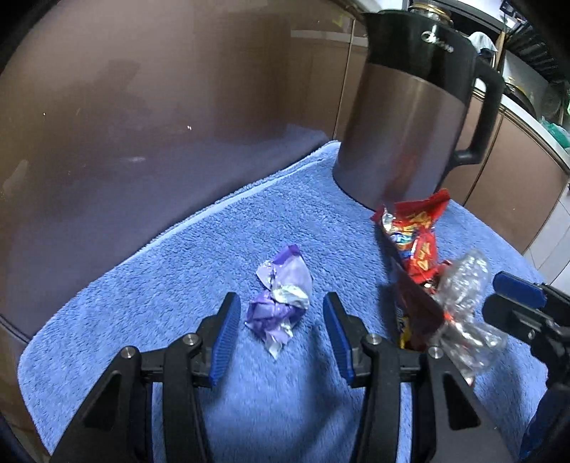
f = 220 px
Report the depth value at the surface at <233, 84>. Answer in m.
0.164
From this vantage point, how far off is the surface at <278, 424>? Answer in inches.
3.6
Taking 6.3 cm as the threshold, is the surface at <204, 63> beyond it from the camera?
yes
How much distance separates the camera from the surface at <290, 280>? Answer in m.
0.132
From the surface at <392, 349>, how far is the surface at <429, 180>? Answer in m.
0.223
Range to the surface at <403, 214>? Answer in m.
0.174
